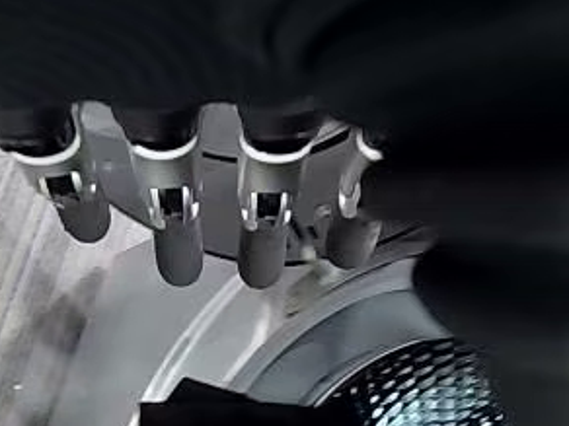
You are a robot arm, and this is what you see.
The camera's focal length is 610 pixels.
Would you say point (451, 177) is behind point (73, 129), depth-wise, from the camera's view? no
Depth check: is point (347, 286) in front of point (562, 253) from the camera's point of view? no
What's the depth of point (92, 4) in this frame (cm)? approximately 8.3 centimeters
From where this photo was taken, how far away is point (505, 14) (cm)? approximately 6.5 centimeters
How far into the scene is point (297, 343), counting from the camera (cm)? approximately 43.3 centimeters
